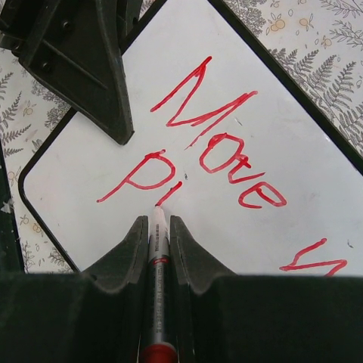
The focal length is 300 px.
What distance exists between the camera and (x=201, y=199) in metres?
0.187

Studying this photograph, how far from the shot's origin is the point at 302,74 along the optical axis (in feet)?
1.007

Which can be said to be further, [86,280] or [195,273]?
[195,273]

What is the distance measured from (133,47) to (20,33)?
0.072 m

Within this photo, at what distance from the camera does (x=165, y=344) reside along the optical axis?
3.12 inches

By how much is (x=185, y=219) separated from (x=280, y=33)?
0.798 ft

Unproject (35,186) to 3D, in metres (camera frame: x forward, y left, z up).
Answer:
(0.232, 0.117, -0.005)

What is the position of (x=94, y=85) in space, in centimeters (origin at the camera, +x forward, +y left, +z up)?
(18.8, 5.6, 6.2)

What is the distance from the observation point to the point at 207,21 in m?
0.169

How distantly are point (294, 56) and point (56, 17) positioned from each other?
238mm

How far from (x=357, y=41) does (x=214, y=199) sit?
255 mm

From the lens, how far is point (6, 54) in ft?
1.093

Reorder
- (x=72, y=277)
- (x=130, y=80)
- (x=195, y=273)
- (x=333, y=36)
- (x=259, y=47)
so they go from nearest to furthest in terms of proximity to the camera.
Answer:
(x=72, y=277) → (x=195, y=273) → (x=259, y=47) → (x=130, y=80) → (x=333, y=36)

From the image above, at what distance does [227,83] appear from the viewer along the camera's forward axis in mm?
171

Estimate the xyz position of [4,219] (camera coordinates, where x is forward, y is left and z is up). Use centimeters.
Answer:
(29.0, 18.0, -3.8)

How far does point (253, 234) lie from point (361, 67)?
0.235 metres

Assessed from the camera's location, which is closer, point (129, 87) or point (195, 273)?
point (195, 273)

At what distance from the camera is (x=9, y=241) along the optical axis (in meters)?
0.285

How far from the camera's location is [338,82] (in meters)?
0.303

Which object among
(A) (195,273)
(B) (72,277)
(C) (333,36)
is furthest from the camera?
(C) (333,36)

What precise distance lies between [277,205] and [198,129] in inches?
2.51

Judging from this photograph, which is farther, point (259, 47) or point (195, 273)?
point (259, 47)

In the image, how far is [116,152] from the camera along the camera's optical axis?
7.96 inches
